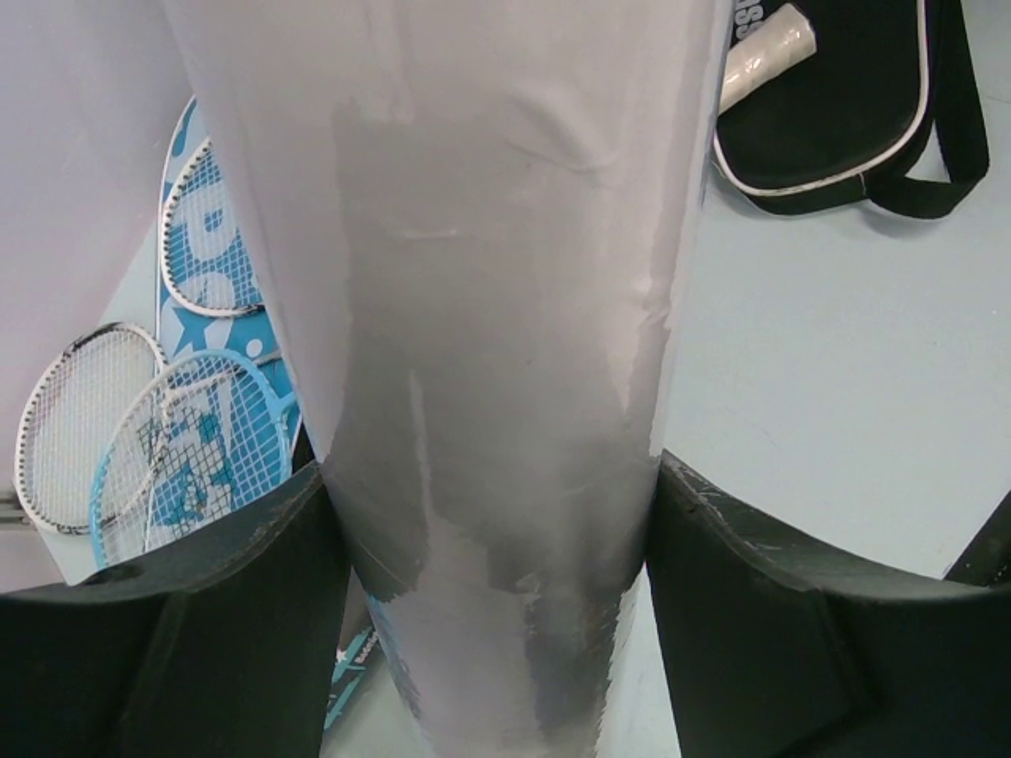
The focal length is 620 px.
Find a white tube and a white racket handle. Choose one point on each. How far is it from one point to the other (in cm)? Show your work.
White tube: at (465, 177), depth ≈ 6.7 cm
White racket handle: at (781, 43), depth ≈ 32.8 cm
Offset across the image ≈ 21.9 cm
Depth offset = 32.8 - 6.7 = 26.1 cm
Total distance = √(offset across the image² + depth offset²) = √(21.9² + 26.1²) = 34.1 cm
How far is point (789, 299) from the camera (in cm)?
33.7
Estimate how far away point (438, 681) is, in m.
0.135
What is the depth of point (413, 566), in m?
0.111
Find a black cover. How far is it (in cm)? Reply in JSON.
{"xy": [823, 119], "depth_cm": 32.6}
